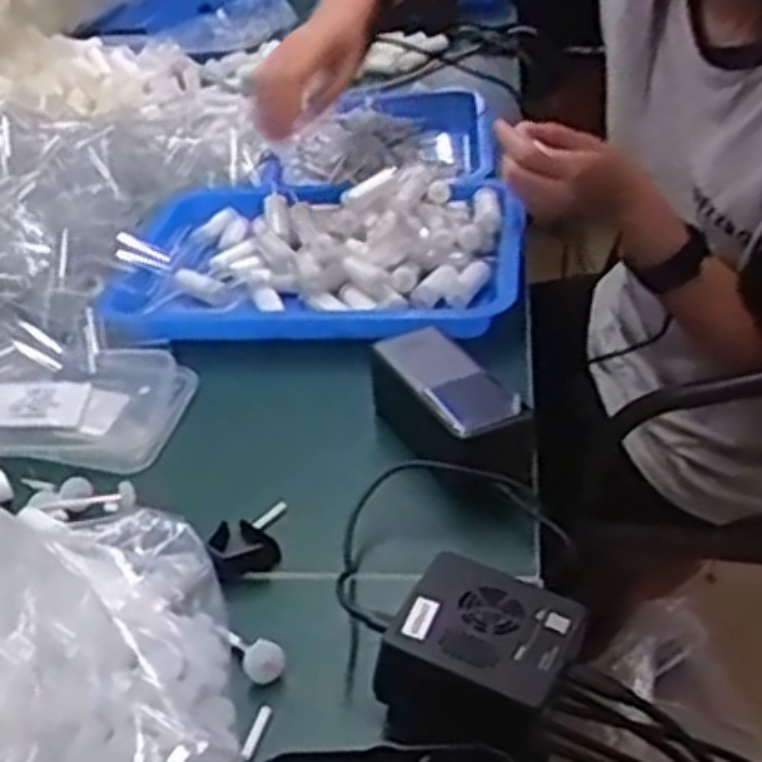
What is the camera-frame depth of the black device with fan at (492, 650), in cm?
50.4
